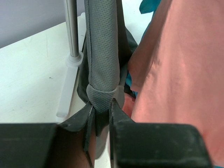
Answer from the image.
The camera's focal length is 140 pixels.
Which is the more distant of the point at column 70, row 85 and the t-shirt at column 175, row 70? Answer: the point at column 70, row 85
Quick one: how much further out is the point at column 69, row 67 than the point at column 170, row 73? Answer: 165 mm
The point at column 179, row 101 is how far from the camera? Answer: 243 mm
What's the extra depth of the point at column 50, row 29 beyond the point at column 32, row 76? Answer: 66 mm
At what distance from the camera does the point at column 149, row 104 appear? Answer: 265 mm
